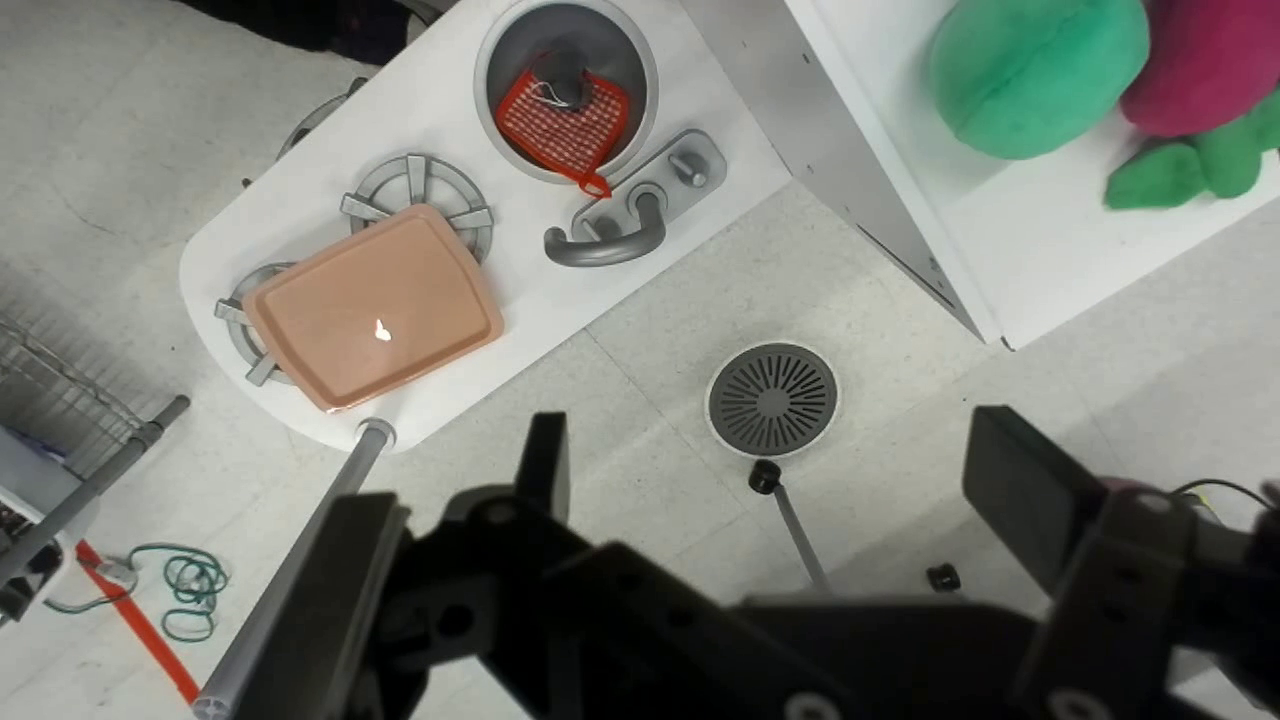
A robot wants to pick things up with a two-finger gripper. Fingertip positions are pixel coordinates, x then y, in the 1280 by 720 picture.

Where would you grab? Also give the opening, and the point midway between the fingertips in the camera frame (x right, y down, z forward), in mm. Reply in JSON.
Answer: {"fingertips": [[602, 223], [609, 272]], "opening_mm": 38, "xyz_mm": [-25, -87, 569]}

